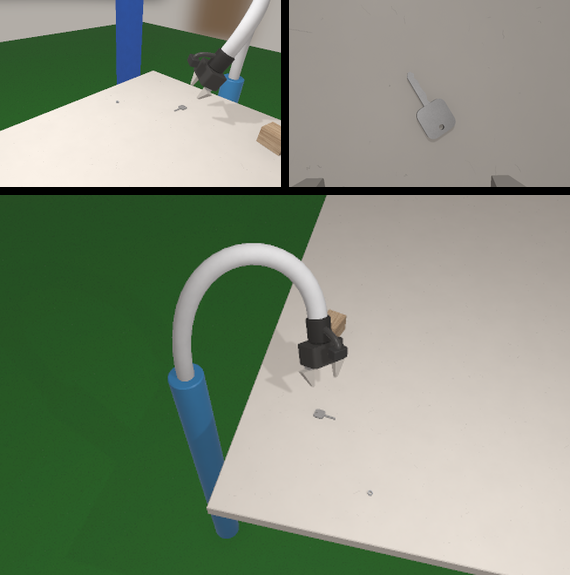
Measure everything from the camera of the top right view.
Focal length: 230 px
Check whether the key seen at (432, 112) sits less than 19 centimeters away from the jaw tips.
Yes.

